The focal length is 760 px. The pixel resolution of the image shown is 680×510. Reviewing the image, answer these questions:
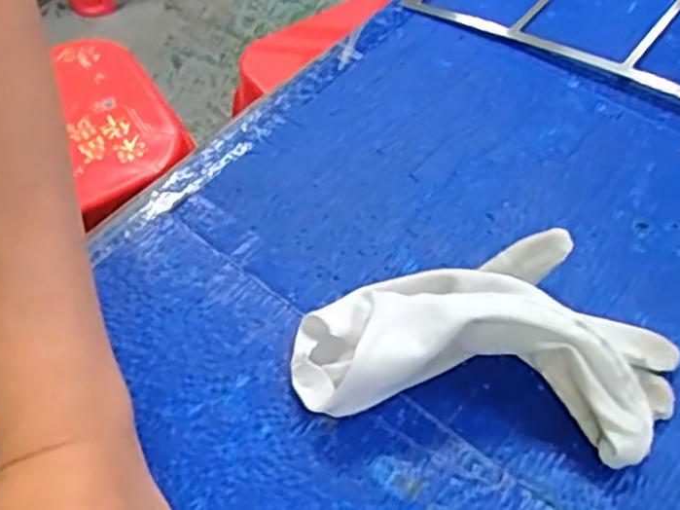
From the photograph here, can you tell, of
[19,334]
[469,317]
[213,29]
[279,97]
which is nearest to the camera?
[19,334]

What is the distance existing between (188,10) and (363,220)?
1.723 m

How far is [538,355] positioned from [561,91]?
190mm

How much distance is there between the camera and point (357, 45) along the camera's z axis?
46.7cm

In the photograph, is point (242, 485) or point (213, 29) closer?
point (242, 485)

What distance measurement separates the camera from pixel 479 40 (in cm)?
45.5

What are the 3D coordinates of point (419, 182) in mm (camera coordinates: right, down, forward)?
(41, -37, 393)

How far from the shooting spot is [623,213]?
1.223 feet

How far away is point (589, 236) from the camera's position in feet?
1.202

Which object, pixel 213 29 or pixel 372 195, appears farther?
pixel 213 29

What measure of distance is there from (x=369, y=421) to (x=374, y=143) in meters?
0.164

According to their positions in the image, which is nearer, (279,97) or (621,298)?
(621,298)

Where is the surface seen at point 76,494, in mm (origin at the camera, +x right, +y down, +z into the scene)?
(-88, 80, 248)

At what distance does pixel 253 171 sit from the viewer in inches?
15.90

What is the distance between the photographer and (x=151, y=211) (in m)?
0.387

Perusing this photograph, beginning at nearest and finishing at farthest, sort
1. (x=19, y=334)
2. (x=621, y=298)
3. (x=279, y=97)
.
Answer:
1. (x=19, y=334)
2. (x=621, y=298)
3. (x=279, y=97)

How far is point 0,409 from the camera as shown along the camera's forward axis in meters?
0.256

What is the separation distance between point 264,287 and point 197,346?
4.2 centimetres

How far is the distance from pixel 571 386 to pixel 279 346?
12.2 cm

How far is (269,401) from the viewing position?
0.320 meters

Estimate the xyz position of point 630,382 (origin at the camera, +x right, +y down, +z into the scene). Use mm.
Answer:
(110, 48, 292)

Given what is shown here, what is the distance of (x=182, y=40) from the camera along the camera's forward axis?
1882 mm
